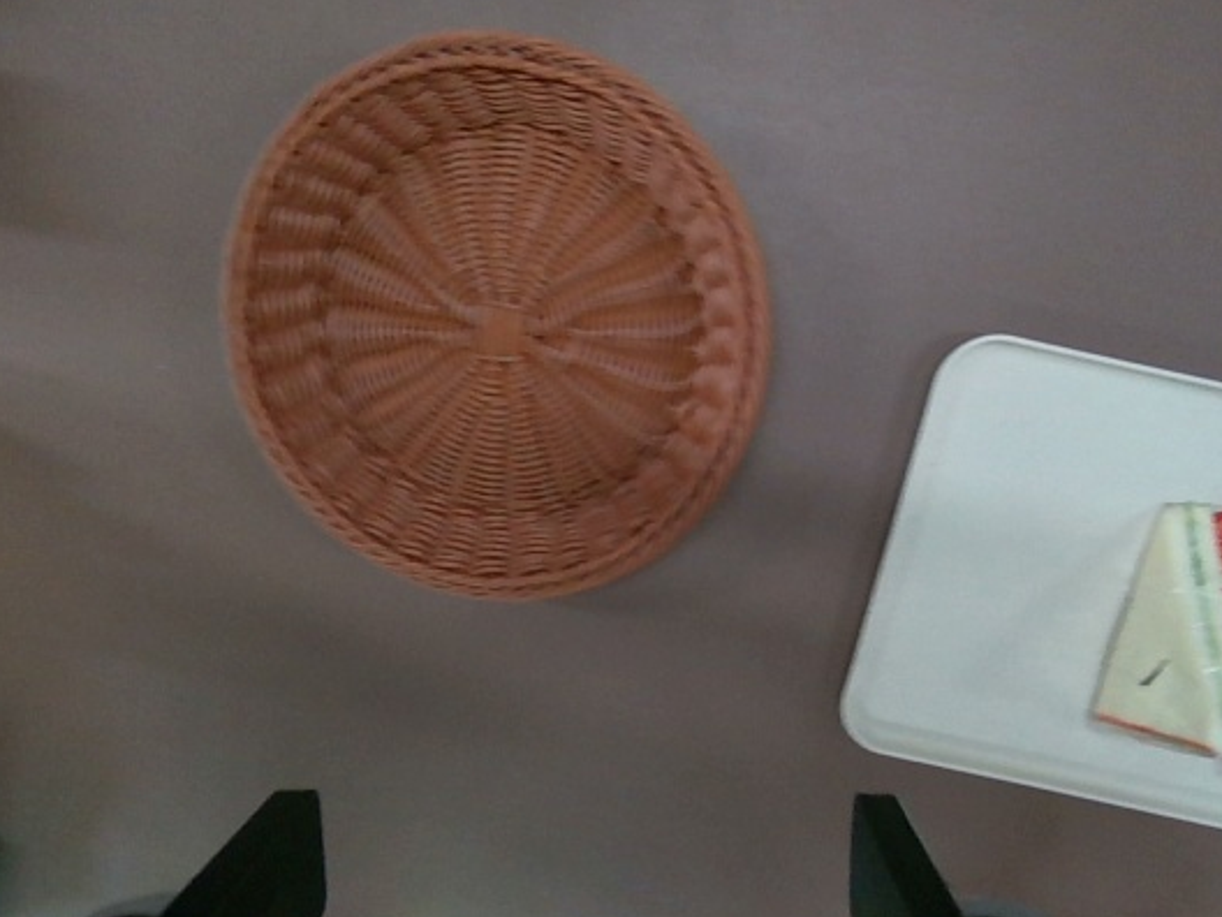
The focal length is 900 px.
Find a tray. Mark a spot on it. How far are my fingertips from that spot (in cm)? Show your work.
Where the fingertips would meet: at (594, 802), depth ≈ 16.3 cm
Tray: at (1049, 457), depth ≈ 51.7 cm
Forward = object depth - fingertip depth = 51.7 - 16.3 = 35.4 cm
Right of the fingertips ≈ 23.6 cm
Down from the fingertips ≈ -8.5 cm
Total distance = √(forward² + right² + down²) = √(35.4² + 23.6² + (-8.5)²) = 43.4 cm
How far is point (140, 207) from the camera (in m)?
0.524
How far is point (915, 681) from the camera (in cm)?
56.1
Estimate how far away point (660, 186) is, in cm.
47.2
